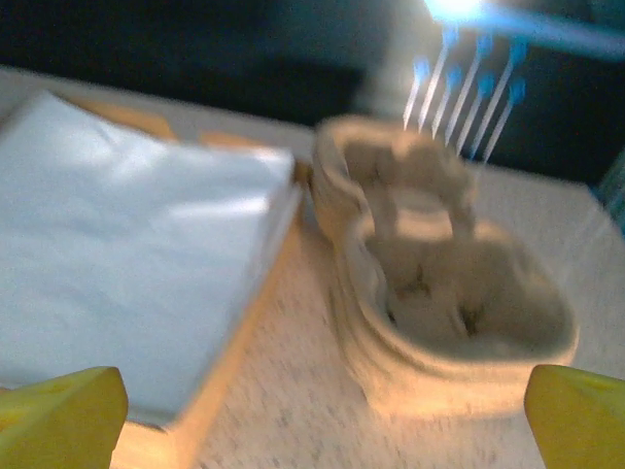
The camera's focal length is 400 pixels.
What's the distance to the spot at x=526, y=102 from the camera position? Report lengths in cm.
45.3 cm
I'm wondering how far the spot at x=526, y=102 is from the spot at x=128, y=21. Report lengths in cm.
45.5 cm
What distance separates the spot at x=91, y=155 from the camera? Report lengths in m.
0.294 m
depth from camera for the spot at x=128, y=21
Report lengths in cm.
44.5 cm
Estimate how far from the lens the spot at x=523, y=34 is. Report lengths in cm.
41.3 cm
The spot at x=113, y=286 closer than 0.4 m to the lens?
Yes
